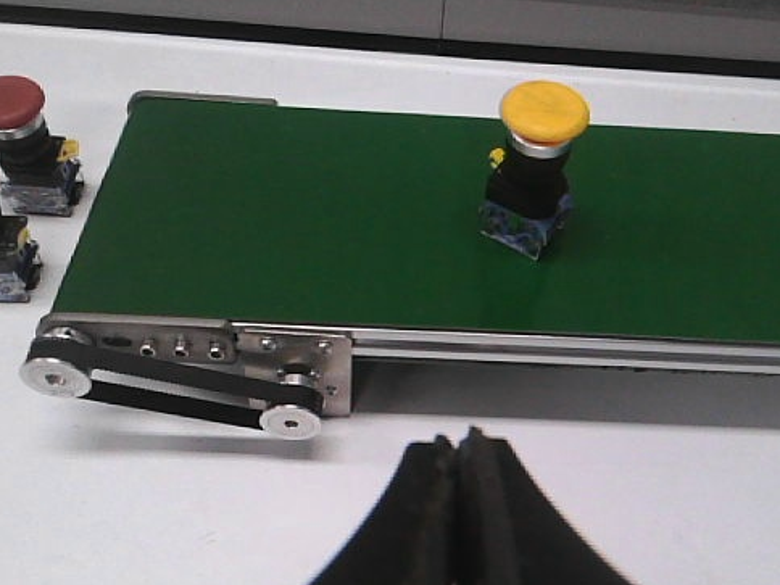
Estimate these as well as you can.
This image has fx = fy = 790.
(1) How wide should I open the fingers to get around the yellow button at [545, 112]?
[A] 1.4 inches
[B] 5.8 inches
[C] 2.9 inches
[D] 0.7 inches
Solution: [A] 1.4 inches
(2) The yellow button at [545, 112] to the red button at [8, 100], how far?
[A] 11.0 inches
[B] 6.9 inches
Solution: [A] 11.0 inches
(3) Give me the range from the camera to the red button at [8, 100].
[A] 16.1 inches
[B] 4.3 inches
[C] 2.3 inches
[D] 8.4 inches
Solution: [A] 16.1 inches
